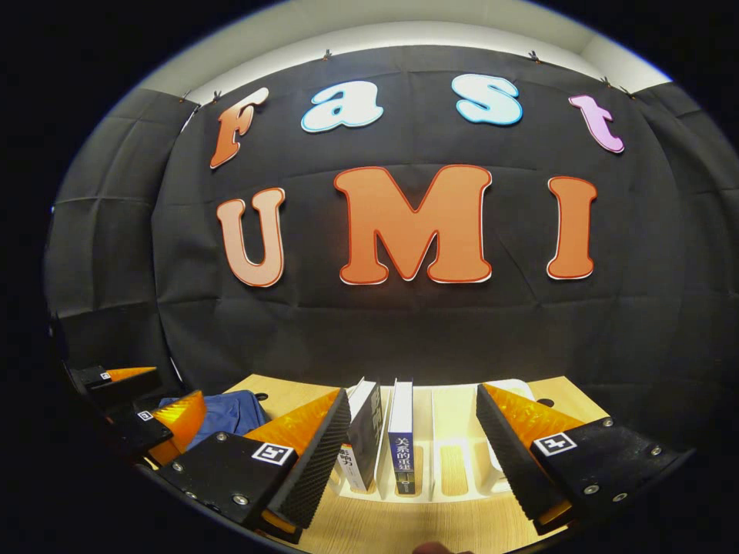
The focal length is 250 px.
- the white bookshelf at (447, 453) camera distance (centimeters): 37.5
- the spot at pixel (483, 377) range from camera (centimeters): 59.2
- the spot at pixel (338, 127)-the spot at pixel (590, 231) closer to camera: spot at pixel (590, 231)
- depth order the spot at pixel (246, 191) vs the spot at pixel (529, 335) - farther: spot at pixel (246, 191)
